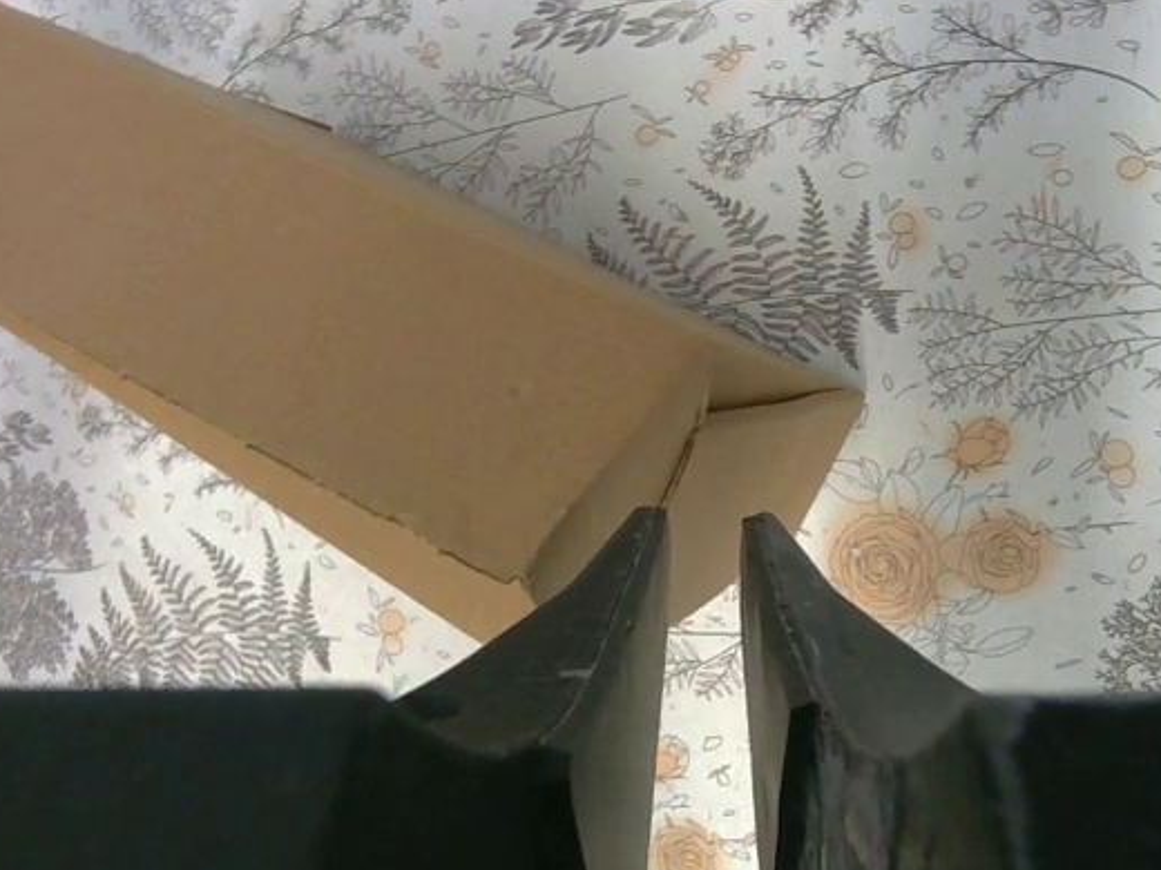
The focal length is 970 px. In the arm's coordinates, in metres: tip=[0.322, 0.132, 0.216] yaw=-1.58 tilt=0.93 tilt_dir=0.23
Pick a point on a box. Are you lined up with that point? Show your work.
Box: pixel (458, 400)
Spot straight below the gripper: (888, 473)
Error right in the image ~ -0.050 m
Error up in the image ~ 0.023 m
Image right, in the arm's axes = (cos(yaw), sin(yaw)) = (cos(-1.58), sin(-1.58)) = (-0.009, -1.000)
Image up, in the arm's axes = (-sin(yaw), cos(yaw)) = (1.000, -0.009)
Move = error right * image right + error up * image up = -0.050 * (-0.009, -1.000) + 0.023 * (1.000, -0.009) = (0.023, 0.050) m
New position = tip + move = (0.322, 0.132) + (0.023, 0.050) = (0.345, 0.182) m
Length of the move = sqrt(0.023**2 + 0.050**2) = 0.055 m
Lined up (within 0.02 m)? 0.055 >= 0.02, so no
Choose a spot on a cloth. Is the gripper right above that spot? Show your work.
Cloth: pixel (1135, 155)
Spot straight below the gripper: (888, 473)
Error right in the image ~ 0.085 m
Error up in the image ~ 0.110 m
Image right, in the arm's axes = (cos(yaw), sin(yaw)) = (cos(-1.58), sin(-1.58)) = (-0.009, -1.000)
Image up, in the arm's axes = (-sin(yaw), cos(yaw)) = (1.000, -0.009)
Move = error right * image right + error up * image up = 0.085 * (-0.009, -1.000) + 0.110 * (1.000, -0.009) = (0.109, -0.086) m
New position = tip + move = (0.322, 0.132) + (0.109, -0.086) = (0.431, 0.046) m
Length of the move = sqrt(0.109**2 + (-0.086)**2) = 0.139 m
Lined up (within 0.02 m)? 0.139 >= 0.02, so no
